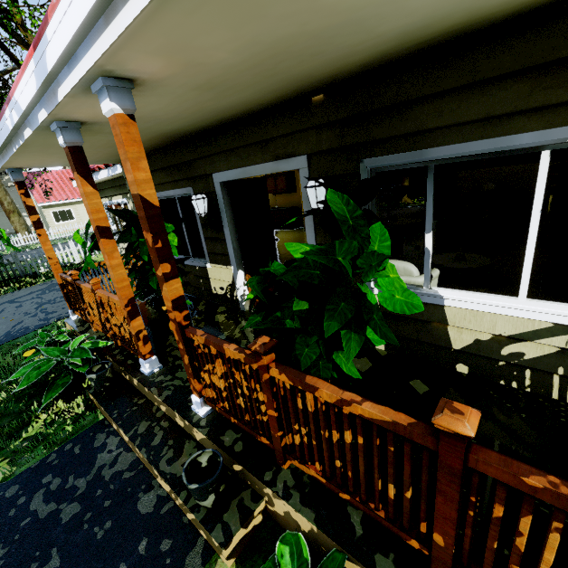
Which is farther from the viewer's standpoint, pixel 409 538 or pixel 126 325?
pixel 126 325

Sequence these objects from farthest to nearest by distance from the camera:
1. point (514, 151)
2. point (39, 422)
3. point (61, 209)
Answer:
point (61, 209)
point (39, 422)
point (514, 151)

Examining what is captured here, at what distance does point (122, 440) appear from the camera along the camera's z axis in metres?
3.19

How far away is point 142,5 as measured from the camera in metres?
1.23

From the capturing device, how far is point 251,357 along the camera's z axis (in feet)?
6.45

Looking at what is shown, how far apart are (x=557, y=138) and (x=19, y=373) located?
20.4ft

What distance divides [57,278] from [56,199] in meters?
33.3

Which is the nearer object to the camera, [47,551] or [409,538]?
[409,538]

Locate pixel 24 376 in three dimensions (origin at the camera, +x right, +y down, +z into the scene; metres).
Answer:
(-3.29, 1.18, 3.66)

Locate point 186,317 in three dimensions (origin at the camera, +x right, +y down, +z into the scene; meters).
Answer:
(-0.85, 0.29, 2.53)

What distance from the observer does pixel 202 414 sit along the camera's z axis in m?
2.76

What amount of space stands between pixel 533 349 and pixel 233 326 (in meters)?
3.55

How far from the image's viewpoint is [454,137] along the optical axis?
229cm

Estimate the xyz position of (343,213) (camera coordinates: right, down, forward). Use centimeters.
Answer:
(34, -40, 165)

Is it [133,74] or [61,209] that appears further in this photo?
[61,209]

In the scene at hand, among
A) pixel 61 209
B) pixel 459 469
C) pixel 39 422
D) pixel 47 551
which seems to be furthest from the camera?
pixel 61 209

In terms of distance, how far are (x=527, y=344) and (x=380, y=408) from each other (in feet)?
6.25

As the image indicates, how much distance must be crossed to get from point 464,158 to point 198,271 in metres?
4.56

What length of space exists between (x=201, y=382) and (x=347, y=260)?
6.48ft

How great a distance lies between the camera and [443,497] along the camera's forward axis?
4.20 ft

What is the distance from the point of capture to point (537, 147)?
2.02 metres

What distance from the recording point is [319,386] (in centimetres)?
161

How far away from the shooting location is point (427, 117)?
2353 millimetres
